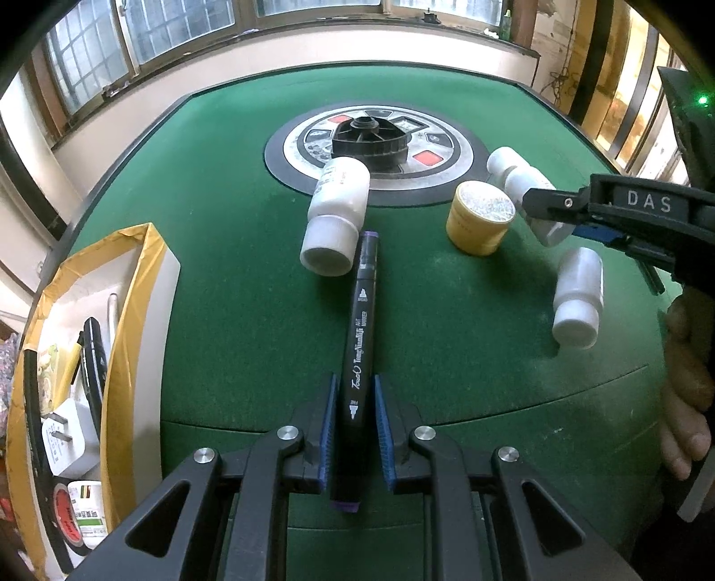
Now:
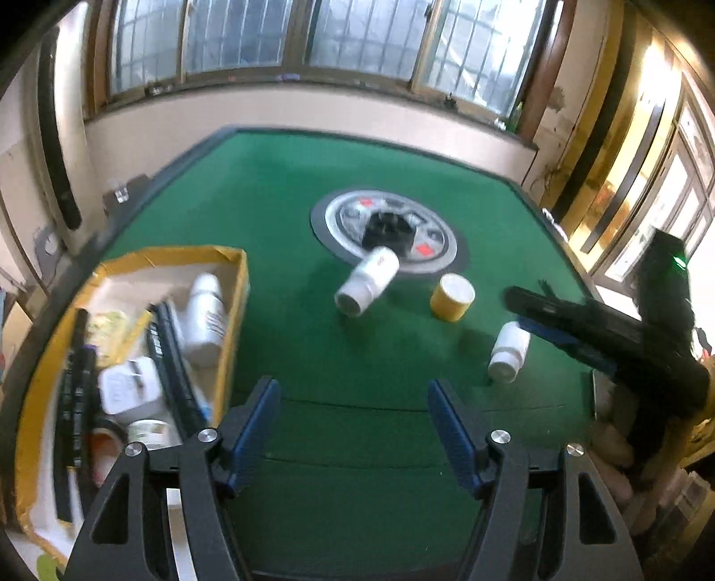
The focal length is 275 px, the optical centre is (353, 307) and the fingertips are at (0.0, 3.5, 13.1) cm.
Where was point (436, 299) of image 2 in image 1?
[455, 222]
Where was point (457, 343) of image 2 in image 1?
[500, 292]
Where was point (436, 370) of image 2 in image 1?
[474, 343]
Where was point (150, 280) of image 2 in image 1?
[87, 293]
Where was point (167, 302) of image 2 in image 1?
[97, 316]
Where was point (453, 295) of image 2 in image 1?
[480, 212]
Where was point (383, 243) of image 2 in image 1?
[354, 154]
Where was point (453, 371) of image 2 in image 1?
[500, 340]
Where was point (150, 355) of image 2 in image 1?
[85, 389]
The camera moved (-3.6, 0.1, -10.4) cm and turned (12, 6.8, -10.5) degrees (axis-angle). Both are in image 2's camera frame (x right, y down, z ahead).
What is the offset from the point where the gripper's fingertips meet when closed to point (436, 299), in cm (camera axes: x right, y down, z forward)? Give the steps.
In image 1: (455, 222)
Lens distortion: too large to triangulate
Estimated depth ~ 27.5 cm
Right of the camera ~ 8.6 cm
Down from the camera ~ -0.8 cm
From the fingertips = (right, down, depth) - fingertips = (8.6, -0.8, 27.5) - (0.0, 3.5, 13.1) = (8.6, -4.3, 14.4) cm
If I closed now, would that point be between the fingertips? no
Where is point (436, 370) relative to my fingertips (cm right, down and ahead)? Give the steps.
In image 1: (474, 343)
Lens distortion: small
With the camera's turn undone = (474, 343) rotated by (-12, -6.8, 10.5) degrees = (429, 420)
Parallax in y = 420 - 370 = 50 px
Pixels from centre = 420 - 307 = 113 px
Depth = (focal length * move down - pixels from centre * move ahead) / parallax = (275 * 0.1 - 113 * (-10.4)) / 50 = (27.5 - (-1175.2)) / 50 = 1202.7 / 50 = 24.1 cm
Right of the camera ~ 7.7 cm
Down from the camera ~ 5.9 cm
From the fingertips = (right, down, depth) - fingertips = (7.7, 5.9, 24.1) - (0.0, 3.5, 13.1) = (7.7, 2.4, 11.0) cm
If I closed now, would that point be between the fingertips? no
